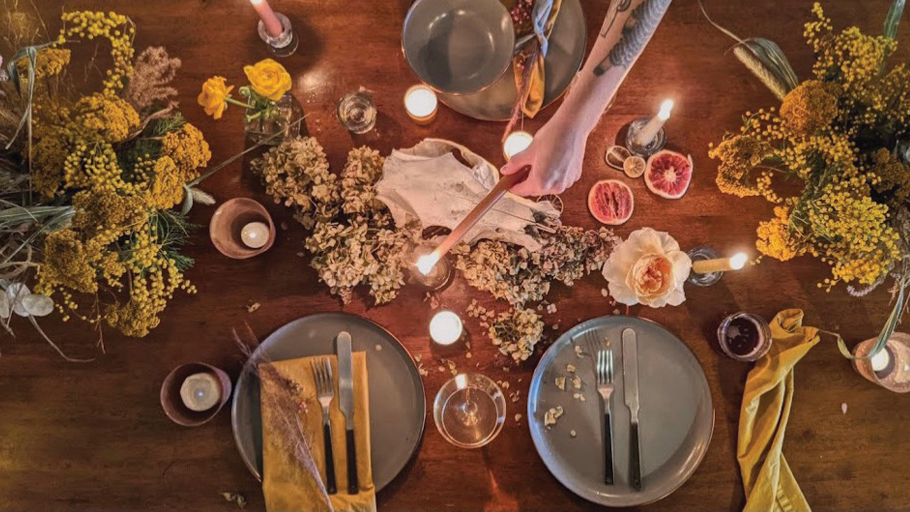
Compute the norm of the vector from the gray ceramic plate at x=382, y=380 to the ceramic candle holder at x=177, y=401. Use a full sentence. Between the gray ceramic plate at x=382, y=380 and the ceramic candle holder at x=177, y=401, the distance is 275 mm.
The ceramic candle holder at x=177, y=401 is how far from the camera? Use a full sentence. The distance between the lens and the ceramic candle holder at x=177, y=401 is 997 mm.
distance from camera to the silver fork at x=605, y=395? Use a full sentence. As far as I can tell, the silver fork at x=605, y=395 is 1036 mm from the camera.
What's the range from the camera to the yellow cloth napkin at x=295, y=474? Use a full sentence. The camera's distance to the yellow cloth napkin at x=295, y=474 comes out to 1002 mm.
